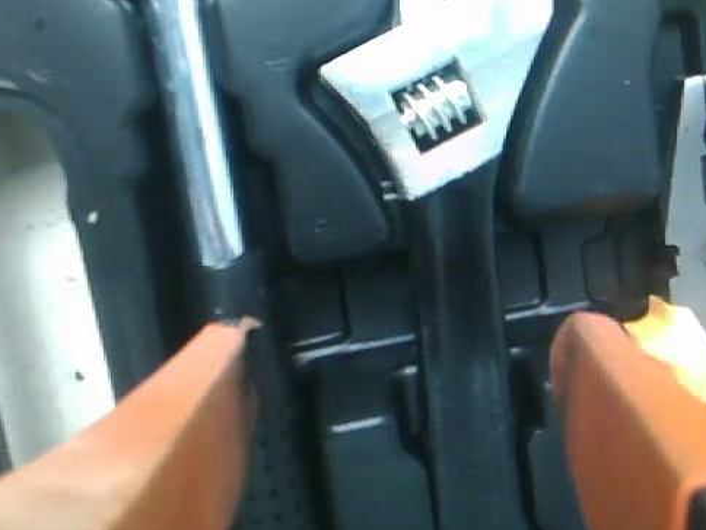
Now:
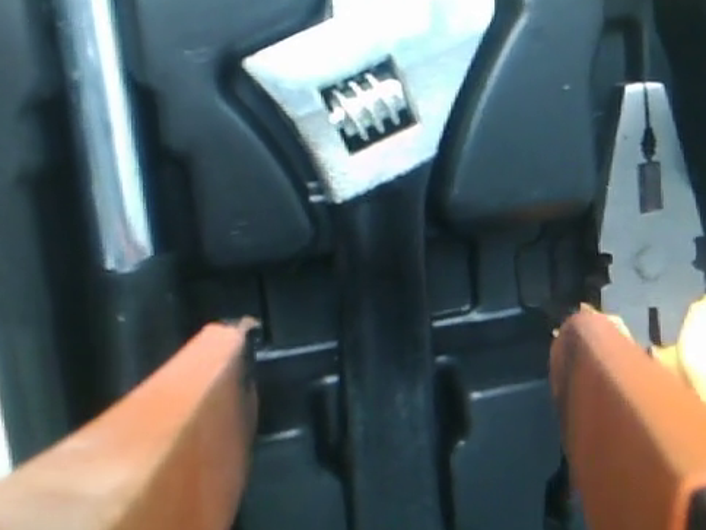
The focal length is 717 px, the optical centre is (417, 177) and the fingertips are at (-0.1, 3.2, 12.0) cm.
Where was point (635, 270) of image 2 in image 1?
[702, 262]
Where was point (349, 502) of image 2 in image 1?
[432, 489]
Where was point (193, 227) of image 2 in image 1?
[279, 225]
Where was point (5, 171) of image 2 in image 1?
[112, 177]
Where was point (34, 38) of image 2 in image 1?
[132, 53]
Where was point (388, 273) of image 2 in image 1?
[459, 268]
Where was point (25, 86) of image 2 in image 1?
[127, 99]
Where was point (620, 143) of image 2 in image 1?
[682, 136]
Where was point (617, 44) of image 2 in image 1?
[675, 39]
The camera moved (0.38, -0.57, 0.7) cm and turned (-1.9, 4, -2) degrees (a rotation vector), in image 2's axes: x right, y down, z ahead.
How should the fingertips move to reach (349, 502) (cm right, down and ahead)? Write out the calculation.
Match in image 1: (432, 489)
Lens distortion: small
Without the rotation = (432, 489) rotated by (1.9, -4, 2) degrees = (372, 461)
Parallax in y = 461 - 502 = -41 px
Pixels from centre = 461 - 177 = 284 px
Depth = (focal length * move down - pixels from centre * move ahead) / parallax = (717 * (-0.57) - 284 * 0.7) / (-41) = (-408.69 - 198.8) / (-41) = -607.49 / (-41) = 14.8 cm
Right of the camera = (x - centre x) * depth / focal length = (349 - 417) * 14.8 / 717 = -1.4 cm
Down from the camera = (y - centre y) * depth / focal length = (502 - 177) * 14.8 / 717 = 6.7 cm
Offset = (right, down, depth) - fingertips = (-1.4, 6.7, 14.8) - (-0.1, 3.2, 12.0) = (-1.3, 3.5, 2.8) cm
Would closing now pinch that exact spot? no
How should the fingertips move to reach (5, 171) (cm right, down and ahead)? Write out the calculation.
Match in image 1: (112, 177)
Lens distortion: small
Without the rotation = (112, 177) rotated by (1.9, -4, 2) degrees = (51, 141)
Parallax in x = 51 - 5 = 46 px
Pixels from centre = 51 - 417 = -366 px
Depth = (focal length * move right - pixels from centre * move ahead) / parallax = (717 * 0.38 - (-366) * 0.7) / 46 = (272.46 - (-256.2)) / 46 = 528.66 / 46 = 11.5 cm
Right of the camera = (x - centre x) * depth / focal length = (5 - 417) * 11.5 / 717 = -6.6 cm
Down from the camera = (y - centre y) * depth / focal length = (171 - 177) * 11.5 / 717 = -0.1 cm
Offset = (right, down, depth) - fingertips = (-6.6, -0.1, 11.5) - (-0.1, 3.2, 12.0) = (-6.5, -3.3, -0.5) cm
Would closing now pinch that exact spot? no
